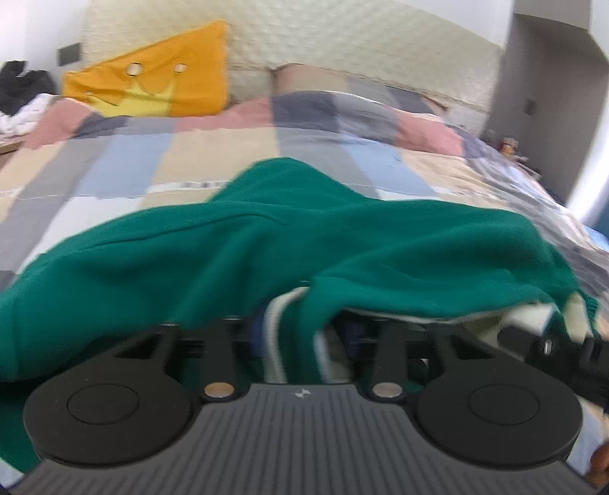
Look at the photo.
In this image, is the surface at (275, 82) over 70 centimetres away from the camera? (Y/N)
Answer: Y
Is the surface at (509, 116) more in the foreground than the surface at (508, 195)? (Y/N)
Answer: N
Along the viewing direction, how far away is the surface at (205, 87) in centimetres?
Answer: about 75.8 centimetres
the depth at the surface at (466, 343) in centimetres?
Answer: about 7.8 centimetres
